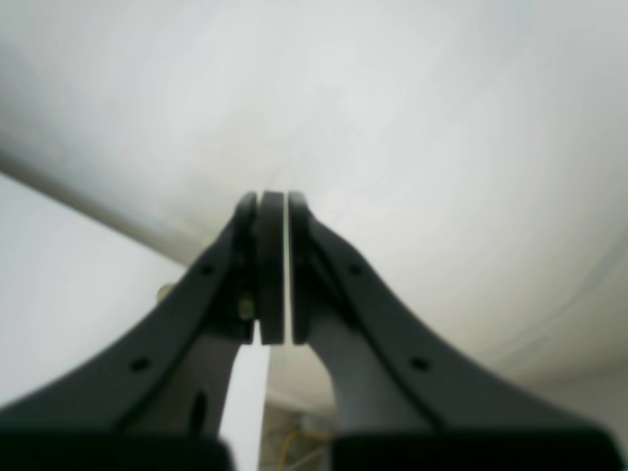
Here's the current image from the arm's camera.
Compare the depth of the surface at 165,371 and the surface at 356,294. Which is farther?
My answer is the surface at 356,294.
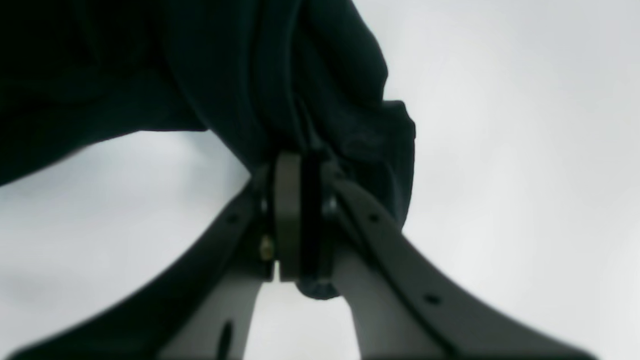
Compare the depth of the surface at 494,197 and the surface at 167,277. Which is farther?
My answer is the surface at 494,197.
